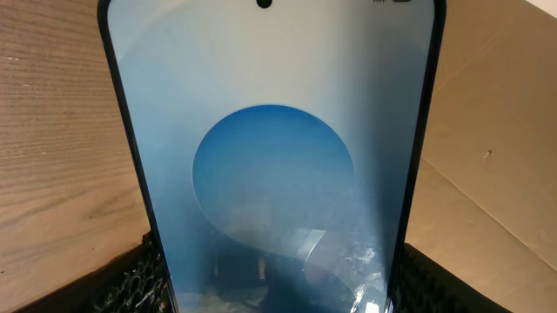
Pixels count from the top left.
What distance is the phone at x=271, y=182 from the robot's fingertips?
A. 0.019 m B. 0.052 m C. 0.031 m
C. 0.031 m
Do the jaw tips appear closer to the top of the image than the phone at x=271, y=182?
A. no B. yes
A. no
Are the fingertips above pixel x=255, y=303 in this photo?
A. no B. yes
B. yes
